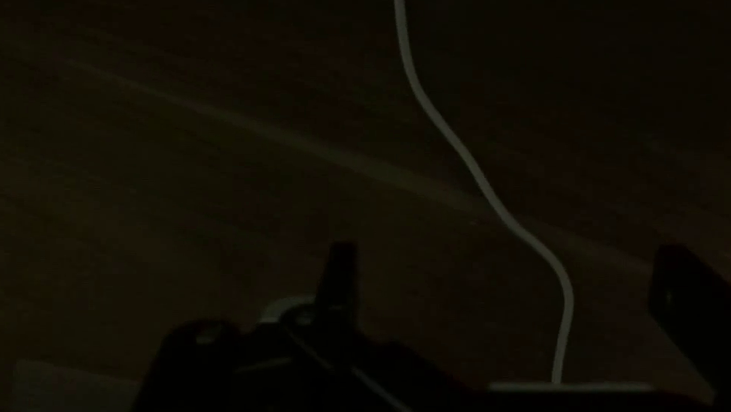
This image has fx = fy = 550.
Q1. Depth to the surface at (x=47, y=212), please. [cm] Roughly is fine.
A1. 39 centimeters

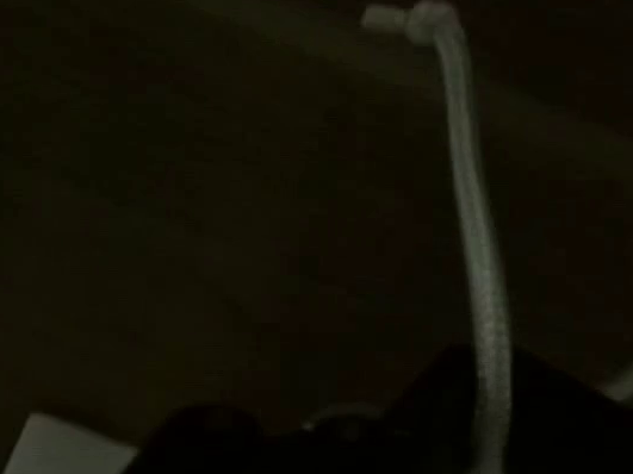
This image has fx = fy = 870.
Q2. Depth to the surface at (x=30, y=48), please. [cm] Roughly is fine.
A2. 25 centimeters

